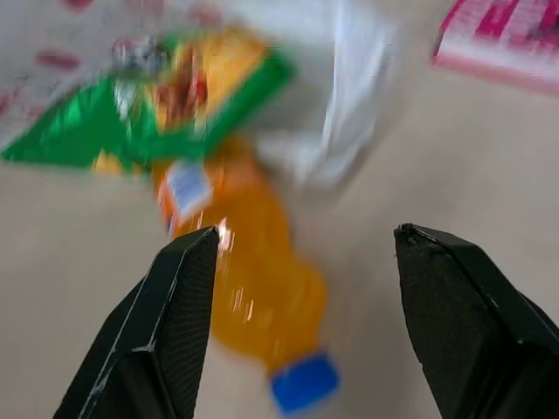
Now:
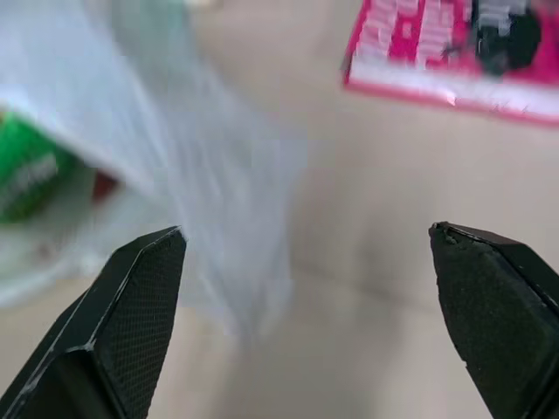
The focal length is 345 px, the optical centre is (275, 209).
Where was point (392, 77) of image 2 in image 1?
[475, 53]
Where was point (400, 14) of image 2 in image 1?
[493, 5]
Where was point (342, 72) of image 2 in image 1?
[433, 50]
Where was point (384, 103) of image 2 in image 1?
[465, 76]
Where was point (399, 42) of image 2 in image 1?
[487, 26]
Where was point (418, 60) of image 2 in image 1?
[502, 40]
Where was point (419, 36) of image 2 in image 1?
[507, 22]
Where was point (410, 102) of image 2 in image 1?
[490, 78]
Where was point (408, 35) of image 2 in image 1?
[496, 21]
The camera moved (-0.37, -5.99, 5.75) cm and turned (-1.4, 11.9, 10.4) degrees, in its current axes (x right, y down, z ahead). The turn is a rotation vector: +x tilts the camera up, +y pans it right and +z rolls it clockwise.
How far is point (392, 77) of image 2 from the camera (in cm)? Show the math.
Match in image 1: (475, 53)
Lens distortion: small
Without the rotation = (475, 53) rotated by (1.4, -11.9, -10.4) degrees = (362, 31)
Shift in y = 31 − 77 = -46 px
Pixels from centre = 31 − 209 = -178 px
Depth = (focal length × move down − pixels from centre × move ahead) ÷ shift = (345 × (-5.99) − (-178) × 5.75) ÷ (-46) = (-2066.55 − (-1023.5)) ÷ (-46) = -1043.05 ÷ (-46) = 22.7 cm
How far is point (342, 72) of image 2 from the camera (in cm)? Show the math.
Match in image 1: (433, 50)
Lens distortion: small
Without the rotation = (433, 50) rotated by (1.4, -11.9, -10.4) degrees = (325, 31)
Shift in y = 31 − 72 = -41 px
Pixels from centre = 31 − 209 = -178 px
Depth = (focal length × move down − pixels from centre × move ahead) ÷ shift = (345 × (-5.99) − (-178) × 5.75) ÷ (-41) = (-2066.55 − (-1023.5)) ÷ (-41) = -1043.05 ÷ (-41) = 25.4 cm
